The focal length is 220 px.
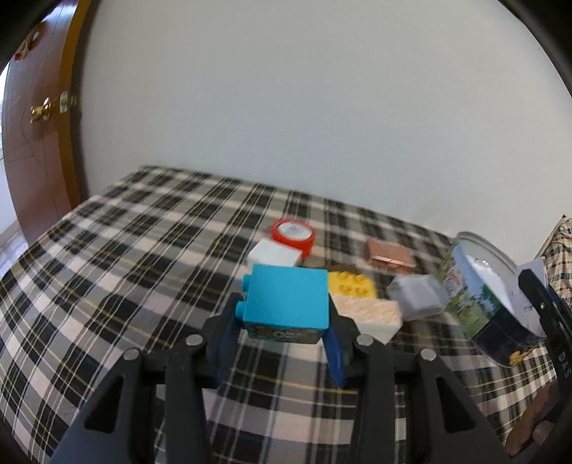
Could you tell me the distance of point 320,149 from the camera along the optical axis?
14.15 inches

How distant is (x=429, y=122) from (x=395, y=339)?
374mm

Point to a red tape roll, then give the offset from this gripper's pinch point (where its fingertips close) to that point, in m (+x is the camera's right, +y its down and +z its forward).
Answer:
(294, 233), offset (0.013, -0.047, 0.089)

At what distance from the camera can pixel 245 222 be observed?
283 millimetres

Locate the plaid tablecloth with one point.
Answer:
[108,285]

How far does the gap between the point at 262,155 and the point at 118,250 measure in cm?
28.8

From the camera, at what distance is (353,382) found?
0.066 meters

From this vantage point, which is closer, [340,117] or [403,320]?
[403,320]

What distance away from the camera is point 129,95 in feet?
1.011

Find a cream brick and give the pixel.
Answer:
[371, 313]

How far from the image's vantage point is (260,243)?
7.87 inches

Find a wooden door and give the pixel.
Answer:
(35, 142)

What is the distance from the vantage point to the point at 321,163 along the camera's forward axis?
374 mm

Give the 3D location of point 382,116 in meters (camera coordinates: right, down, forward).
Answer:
(0.175, -0.224, 0.306)

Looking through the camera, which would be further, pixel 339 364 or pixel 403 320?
pixel 403 320

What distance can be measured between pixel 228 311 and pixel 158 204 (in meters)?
0.253

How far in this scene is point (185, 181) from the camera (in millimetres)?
357

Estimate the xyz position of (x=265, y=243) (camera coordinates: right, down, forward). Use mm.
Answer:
(-15, -2, 202)

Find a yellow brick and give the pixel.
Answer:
(352, 284)

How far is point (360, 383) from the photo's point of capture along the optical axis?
0.212 feet

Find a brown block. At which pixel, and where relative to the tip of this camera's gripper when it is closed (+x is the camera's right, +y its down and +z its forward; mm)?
[387,254], offset (129, -23, 115)

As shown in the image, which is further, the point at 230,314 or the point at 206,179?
the point at 206,179

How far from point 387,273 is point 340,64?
0.336m
